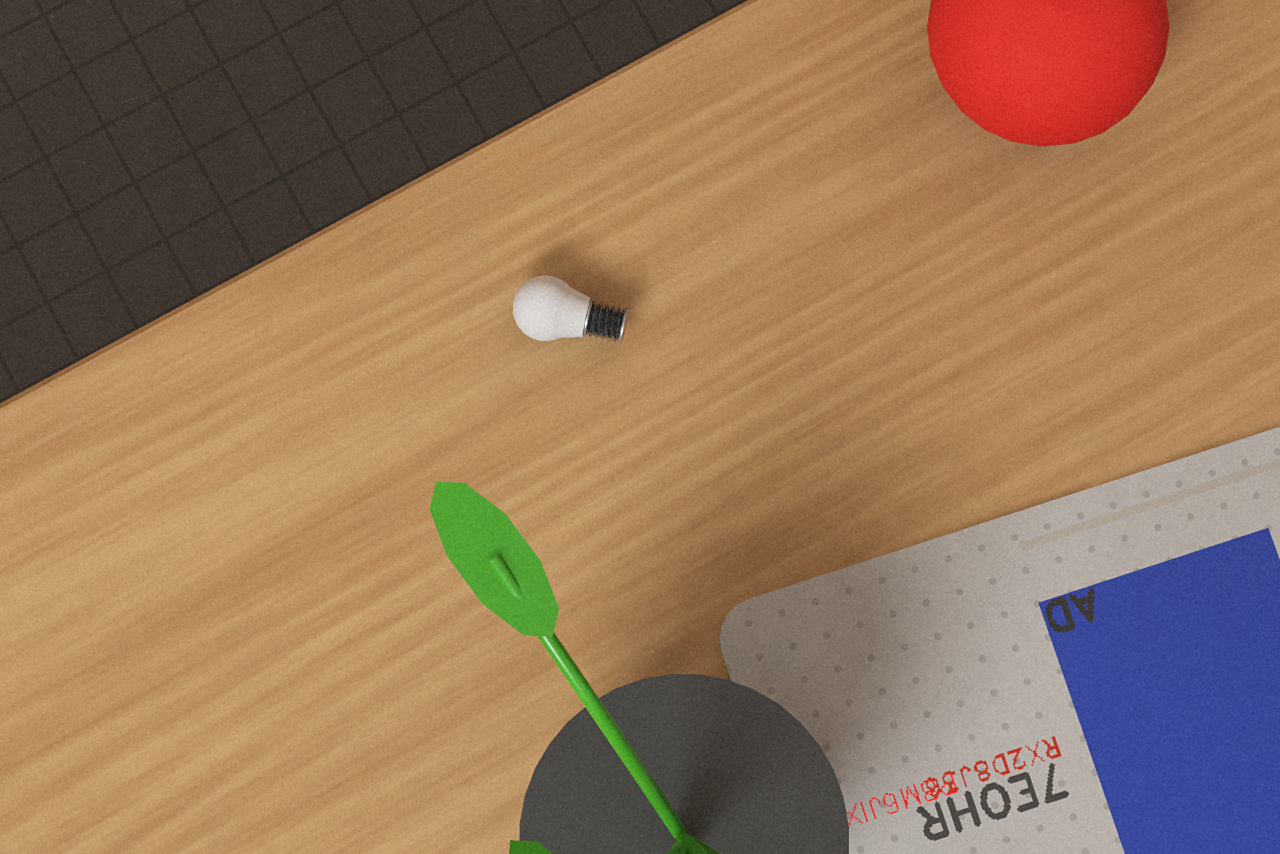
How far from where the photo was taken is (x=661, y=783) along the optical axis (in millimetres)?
698

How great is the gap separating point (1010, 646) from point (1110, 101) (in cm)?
16.4

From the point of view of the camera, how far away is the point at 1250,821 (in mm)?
776

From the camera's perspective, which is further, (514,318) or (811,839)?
(514,318)

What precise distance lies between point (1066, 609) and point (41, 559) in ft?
1.015

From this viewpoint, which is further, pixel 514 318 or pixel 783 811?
pixel 514 318

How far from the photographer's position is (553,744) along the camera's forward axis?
0.699 m

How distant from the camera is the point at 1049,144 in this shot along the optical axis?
0.774m

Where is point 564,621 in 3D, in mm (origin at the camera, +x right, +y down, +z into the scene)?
(-23, 59, 785)

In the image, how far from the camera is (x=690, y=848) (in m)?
0.634

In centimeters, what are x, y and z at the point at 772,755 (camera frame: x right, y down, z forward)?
(3.6, 8.8, 69.9)

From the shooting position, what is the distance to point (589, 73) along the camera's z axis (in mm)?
1640

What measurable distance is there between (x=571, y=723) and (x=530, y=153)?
0.640 ft

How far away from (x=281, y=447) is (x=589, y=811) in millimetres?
166

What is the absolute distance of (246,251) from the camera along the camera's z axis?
1.623m

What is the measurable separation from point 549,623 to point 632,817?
9.4 cm

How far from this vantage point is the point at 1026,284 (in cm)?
79.9

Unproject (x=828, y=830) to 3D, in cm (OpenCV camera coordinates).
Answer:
(5.0, 10.8, 69.6)

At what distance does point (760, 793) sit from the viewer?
69.7 centimetres

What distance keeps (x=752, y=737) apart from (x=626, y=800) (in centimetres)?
3.8
